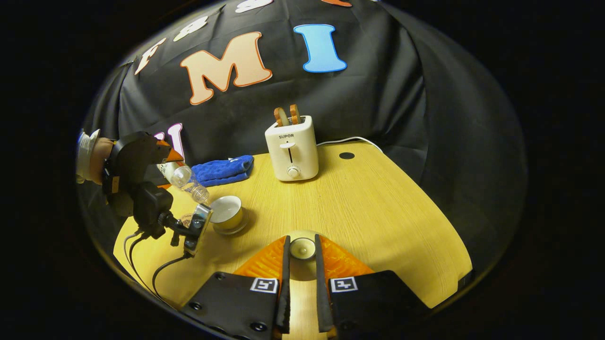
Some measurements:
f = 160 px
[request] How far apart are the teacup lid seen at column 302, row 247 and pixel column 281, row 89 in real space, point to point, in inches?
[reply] 23.5 inches.
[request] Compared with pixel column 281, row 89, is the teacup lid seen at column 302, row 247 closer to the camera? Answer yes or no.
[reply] Yes.
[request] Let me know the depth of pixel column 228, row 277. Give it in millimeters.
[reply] 61 millimeters.
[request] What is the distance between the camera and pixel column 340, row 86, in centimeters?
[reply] 47.5 centimeters.
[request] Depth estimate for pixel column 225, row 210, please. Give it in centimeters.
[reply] 28.1 centimeters.
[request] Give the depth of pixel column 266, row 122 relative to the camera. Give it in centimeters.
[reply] 58.8 centimeters.
